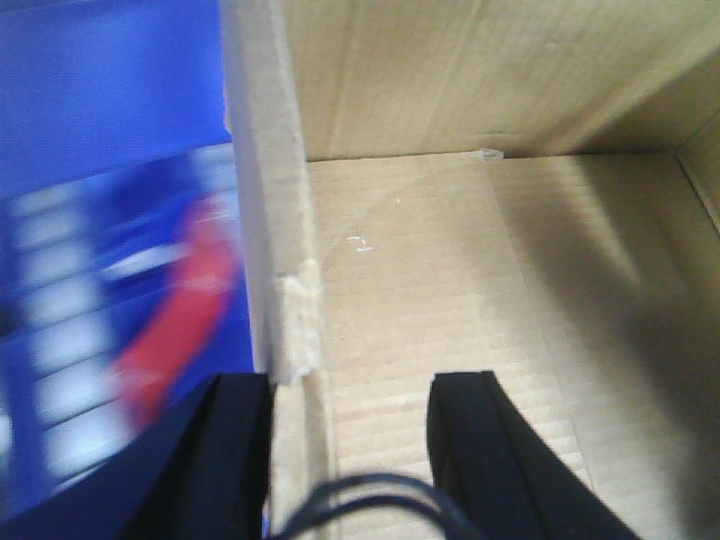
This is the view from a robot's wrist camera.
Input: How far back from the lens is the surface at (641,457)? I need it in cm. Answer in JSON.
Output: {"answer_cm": 30.2}
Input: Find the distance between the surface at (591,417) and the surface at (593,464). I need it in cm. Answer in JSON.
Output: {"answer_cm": 2.4}
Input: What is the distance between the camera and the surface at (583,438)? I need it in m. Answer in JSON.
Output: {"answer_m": 0.300}
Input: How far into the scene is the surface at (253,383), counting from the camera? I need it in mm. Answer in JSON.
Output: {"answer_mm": 100}
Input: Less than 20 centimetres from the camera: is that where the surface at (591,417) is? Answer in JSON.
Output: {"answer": false}
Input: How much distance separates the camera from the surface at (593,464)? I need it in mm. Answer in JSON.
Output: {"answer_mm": 294}
